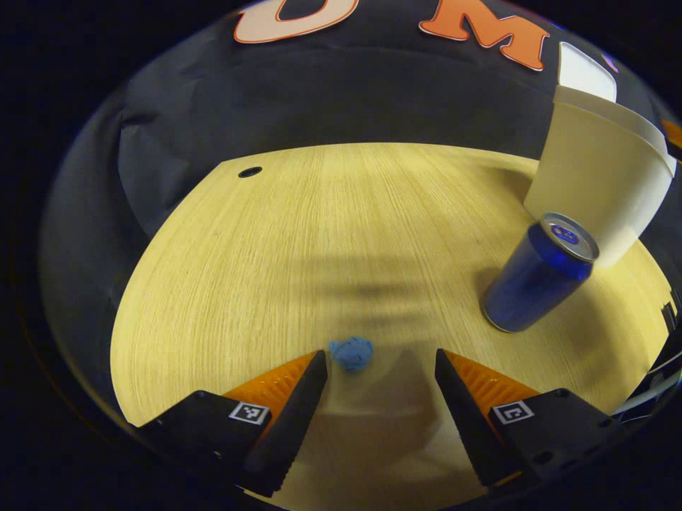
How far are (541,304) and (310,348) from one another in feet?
0.62

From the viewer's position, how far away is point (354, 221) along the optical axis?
0.28 m

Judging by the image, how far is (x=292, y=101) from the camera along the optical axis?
370 millimetres

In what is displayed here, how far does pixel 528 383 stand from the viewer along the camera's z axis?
11.7cm

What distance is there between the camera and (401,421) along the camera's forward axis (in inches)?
4.79

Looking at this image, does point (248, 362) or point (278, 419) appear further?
point (248, 362)

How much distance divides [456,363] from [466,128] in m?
0.60

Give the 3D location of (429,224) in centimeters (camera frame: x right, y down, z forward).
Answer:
(11.0, -4.5, 26.8)

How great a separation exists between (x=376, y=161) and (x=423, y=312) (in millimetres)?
340

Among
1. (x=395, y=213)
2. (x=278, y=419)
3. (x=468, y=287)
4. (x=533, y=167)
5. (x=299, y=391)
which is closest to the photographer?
(x=278, y=419)

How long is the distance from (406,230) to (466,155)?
1.198 feet

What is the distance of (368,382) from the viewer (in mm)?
149

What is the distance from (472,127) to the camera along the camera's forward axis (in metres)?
0.42

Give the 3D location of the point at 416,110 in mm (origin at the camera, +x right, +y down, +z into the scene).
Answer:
(152, -377, 395)

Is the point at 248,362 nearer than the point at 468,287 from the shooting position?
Yes

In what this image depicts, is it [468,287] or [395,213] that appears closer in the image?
[468,287]

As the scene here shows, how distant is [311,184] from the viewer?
351 mm

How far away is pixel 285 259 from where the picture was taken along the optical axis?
0.801 ft

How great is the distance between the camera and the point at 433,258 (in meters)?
0.23

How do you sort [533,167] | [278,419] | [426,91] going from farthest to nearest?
[533,167]
[426,91]
[278,419]

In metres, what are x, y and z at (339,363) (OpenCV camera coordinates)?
(-0.004, 0.096, 0.160)

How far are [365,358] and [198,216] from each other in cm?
34.9

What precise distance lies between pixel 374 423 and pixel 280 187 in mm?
372
